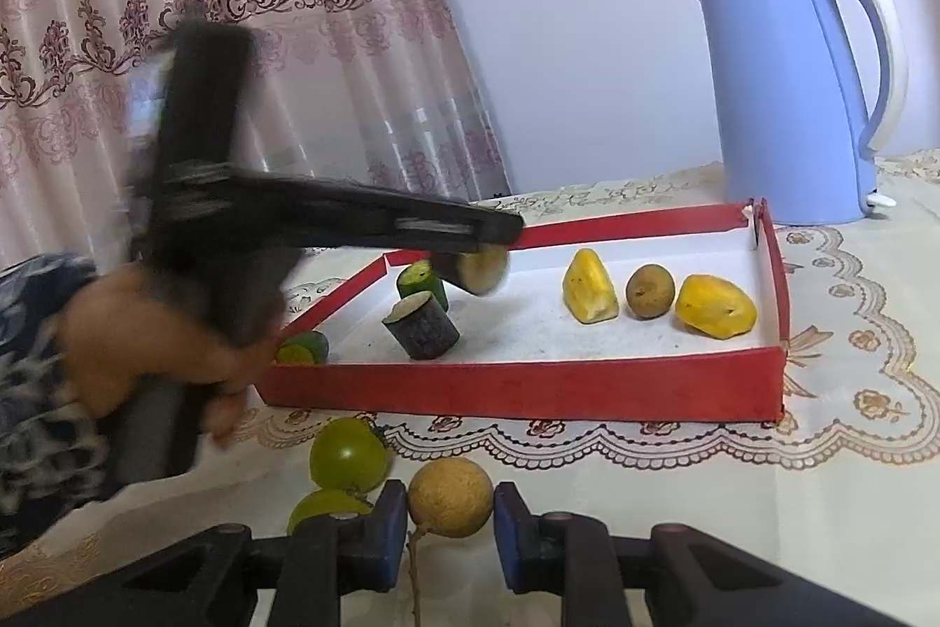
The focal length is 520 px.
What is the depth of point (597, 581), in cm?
7.2
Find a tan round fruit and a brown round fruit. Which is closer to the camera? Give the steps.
Tan round fruit: at (451, 497), depth ≈ 12.8 cm
Brown round fruit: at (651, 288), depth ≈ 27.2 cm
Depths: 12.8 < 27.2
Answer: tan round fruit
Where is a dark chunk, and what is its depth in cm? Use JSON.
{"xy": [421, 326], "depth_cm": 31.3}
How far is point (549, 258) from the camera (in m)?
0.39
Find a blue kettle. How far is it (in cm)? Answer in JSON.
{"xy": [794, 82], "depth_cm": 29.4}
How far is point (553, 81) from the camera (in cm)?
114.4
